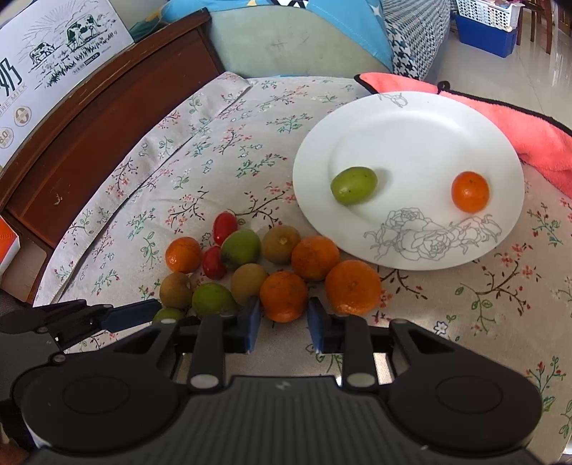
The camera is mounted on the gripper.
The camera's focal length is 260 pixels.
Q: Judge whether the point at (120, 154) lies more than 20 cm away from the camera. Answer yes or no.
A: yes
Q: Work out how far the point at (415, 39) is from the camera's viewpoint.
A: around 43.2 cm
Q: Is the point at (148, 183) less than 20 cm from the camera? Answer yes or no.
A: no
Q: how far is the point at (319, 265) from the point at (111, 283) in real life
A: around 22.7 cm
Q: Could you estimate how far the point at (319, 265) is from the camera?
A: around 16.1 cm
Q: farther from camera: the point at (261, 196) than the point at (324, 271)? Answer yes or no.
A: yes
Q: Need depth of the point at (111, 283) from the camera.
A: around 24.5 cm
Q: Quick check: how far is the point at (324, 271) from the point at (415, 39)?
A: around 63.5 cm
